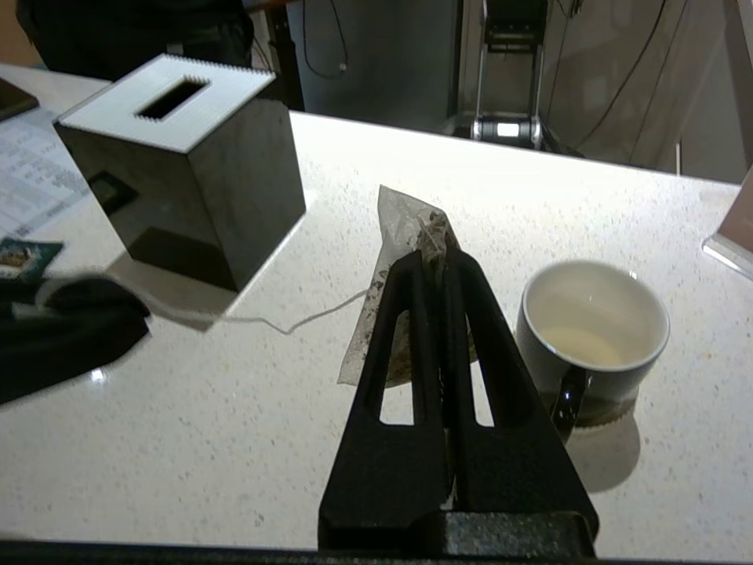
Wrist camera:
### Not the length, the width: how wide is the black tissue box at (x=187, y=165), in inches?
7.2in

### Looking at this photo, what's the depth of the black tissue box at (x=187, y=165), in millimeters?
I'd say 364mm.

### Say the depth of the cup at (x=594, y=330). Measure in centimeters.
It's 33.5cm away.

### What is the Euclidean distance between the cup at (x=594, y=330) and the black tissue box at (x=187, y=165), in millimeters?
Roughly 312mm in a straight line.

